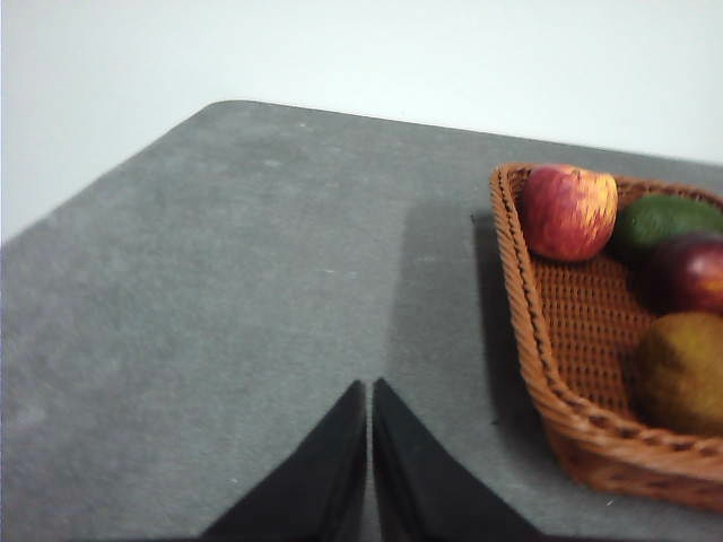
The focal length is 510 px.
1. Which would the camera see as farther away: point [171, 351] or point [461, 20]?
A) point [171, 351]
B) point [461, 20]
B)
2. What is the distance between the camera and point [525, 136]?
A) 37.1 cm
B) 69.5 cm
B)
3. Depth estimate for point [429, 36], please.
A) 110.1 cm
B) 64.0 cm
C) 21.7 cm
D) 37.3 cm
B)
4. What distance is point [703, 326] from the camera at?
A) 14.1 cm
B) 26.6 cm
B)
